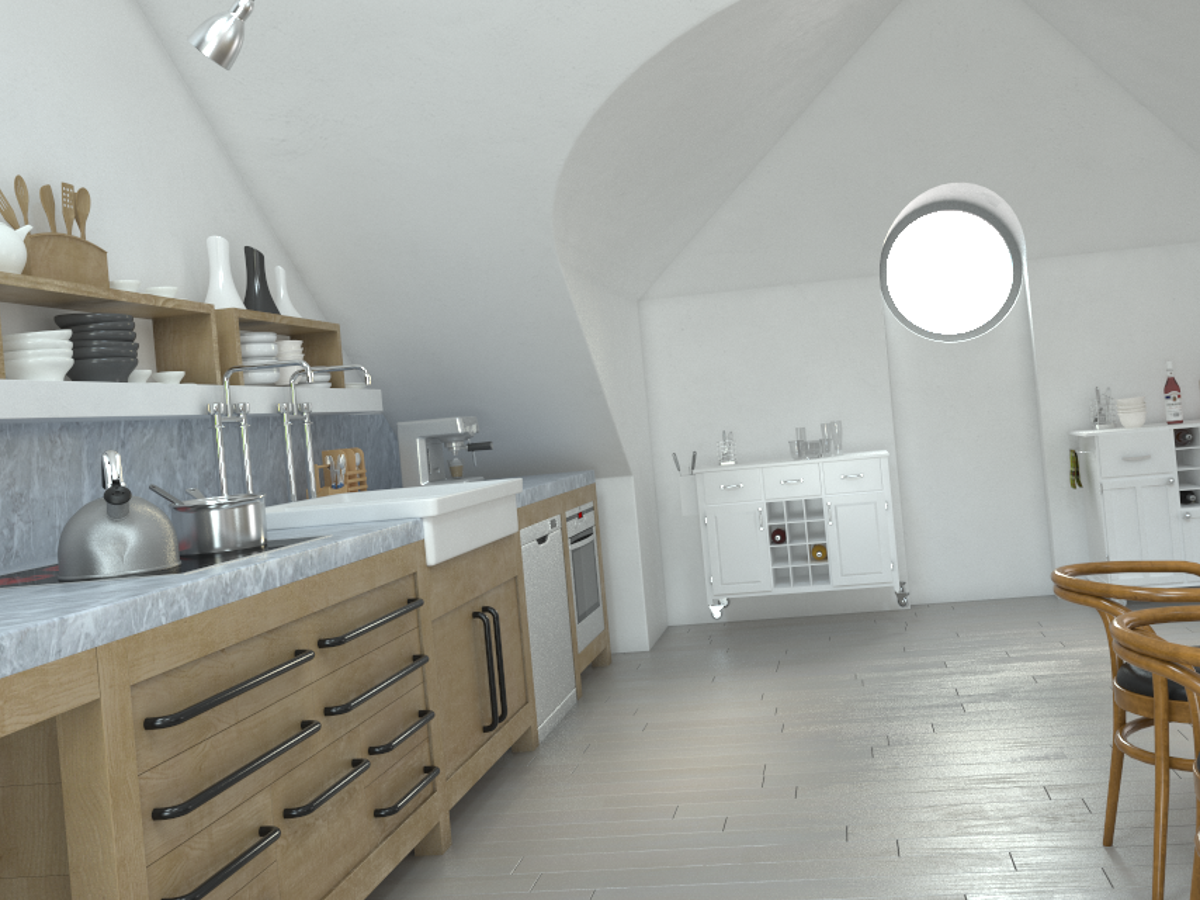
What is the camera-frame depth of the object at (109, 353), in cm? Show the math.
Edges: (72, 353), (137, 353)
Actual size across the line of sight: about 18.5 cm
Apparent size = 137 - 72 = 65 px
Focal length: about 1250 px
Depth = focal length * actual size / apparent size = 1250 * 18.5 / 65 = 355.8 cm
